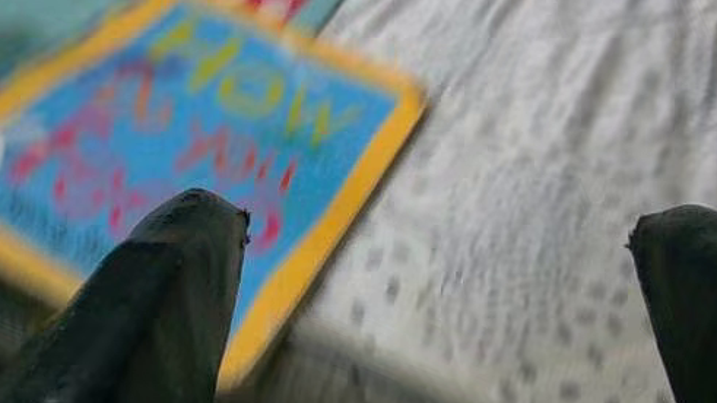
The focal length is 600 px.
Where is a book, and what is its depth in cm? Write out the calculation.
Location: (192, 91)
Edge pixels: (4, 80), (337, 243)
Size in pixels = sqrt((337 - 4)^2 + (243 - 80)^2) = 371 px
Actual size ≈ 16.3 cm
Distance = focal length * actual size / size in pixels = 600 * 16.3 / 371 = 26.4 cm
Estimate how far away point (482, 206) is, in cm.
27.3
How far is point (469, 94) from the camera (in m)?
0.320
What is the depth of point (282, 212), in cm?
24.6
